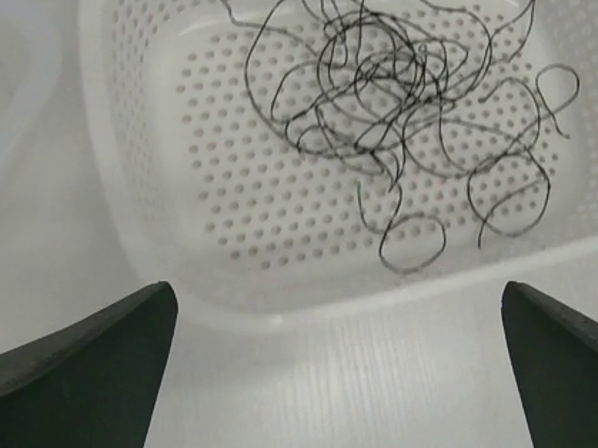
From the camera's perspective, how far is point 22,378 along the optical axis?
0.087 m

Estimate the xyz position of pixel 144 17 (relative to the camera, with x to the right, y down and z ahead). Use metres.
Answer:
(-0.096, -0.129, 0.359)

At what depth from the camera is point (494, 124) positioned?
16.27 inches

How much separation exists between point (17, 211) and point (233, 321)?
174mm

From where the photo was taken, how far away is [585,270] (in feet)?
1.335

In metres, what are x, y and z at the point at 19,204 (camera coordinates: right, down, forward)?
(-0.175, -0.012, 0.365)

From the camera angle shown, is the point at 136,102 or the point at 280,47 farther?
the point at 280,47

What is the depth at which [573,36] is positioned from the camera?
16.04 inches

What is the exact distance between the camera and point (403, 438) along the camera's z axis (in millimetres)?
368

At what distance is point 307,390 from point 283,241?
0.099 m

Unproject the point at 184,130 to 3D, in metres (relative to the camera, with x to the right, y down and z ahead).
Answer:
(-0.076, -0.062, 0.382)

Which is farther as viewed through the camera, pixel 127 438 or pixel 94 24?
pixel 94 24

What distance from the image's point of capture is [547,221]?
0.402 m

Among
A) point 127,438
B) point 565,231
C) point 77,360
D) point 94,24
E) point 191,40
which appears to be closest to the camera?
point 77,360

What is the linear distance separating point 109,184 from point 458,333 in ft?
0.816

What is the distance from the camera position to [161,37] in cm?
38.3

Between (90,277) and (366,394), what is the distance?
193 millimetres

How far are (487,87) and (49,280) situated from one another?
0.335 metres

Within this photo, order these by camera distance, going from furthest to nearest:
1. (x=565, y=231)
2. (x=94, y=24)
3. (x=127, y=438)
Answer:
(x=565, y=231) > (x=94, y=24) > (x=127, y=438)

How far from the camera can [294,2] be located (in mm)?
405

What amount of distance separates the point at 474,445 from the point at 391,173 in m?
0.197

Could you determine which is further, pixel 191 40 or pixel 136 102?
pixel 191 40

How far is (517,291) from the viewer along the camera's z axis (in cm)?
13.7
